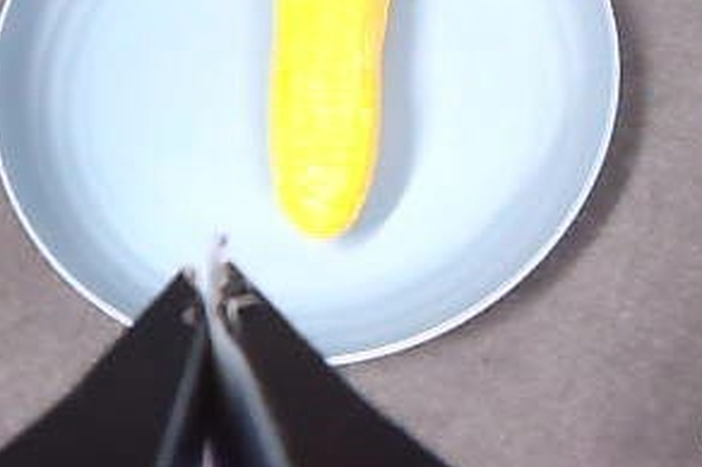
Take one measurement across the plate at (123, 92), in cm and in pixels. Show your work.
Physical size ≈ 19.9 cm
Edges: (1, 17), (613, 134)
Size in pixels = sqrt((613 - 1)^2 + (134 - 17)^2) = 623 px
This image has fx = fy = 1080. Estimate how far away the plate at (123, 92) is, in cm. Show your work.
Depth = focal length * physical size / size in pixels = 1080 * 19.9 / 623 = 34.5 cm
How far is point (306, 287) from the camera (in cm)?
32.7
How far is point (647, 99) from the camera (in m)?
0.342
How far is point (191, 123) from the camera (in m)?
0.358
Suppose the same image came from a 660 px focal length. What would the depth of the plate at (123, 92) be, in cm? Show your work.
Depth = focal length * physical size / size in pixels = 660 * 19.9 / 623 = 21.1 cm
